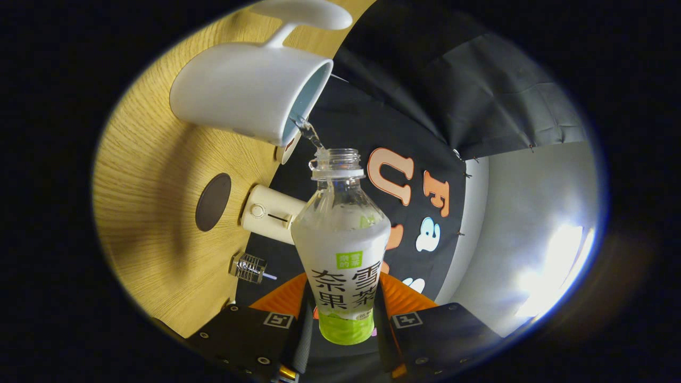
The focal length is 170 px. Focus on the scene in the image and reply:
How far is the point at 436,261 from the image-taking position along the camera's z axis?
3.116 feet

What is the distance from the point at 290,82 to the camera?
44 mm

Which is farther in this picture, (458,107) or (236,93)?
(458,107)

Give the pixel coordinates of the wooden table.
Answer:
(143, 213)

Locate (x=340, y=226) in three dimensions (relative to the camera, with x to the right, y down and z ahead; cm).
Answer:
(-0.2, 1.5, 8.0)

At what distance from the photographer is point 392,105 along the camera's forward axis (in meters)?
0.880

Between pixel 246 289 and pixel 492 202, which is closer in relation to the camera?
pixel 246 289

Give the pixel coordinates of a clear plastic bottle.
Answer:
(340, 250)

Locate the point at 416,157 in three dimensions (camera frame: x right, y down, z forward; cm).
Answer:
(41.9, -27.4, 94.3)

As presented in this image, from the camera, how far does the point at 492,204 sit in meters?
1.489

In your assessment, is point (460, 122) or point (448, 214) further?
point (448, 214)

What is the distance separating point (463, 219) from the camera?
4.009ft

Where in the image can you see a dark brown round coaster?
(212, 202)

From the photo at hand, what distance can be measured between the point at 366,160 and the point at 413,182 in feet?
1.015

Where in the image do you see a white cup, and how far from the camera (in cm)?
(250,96), 4.5 cm

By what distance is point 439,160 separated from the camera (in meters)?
1.048

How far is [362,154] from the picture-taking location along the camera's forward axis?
2.609 ft

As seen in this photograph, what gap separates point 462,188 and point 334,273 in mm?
1473

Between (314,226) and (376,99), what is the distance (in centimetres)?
106.0

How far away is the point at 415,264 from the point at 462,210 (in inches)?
27.85

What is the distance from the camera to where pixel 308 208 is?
90mm
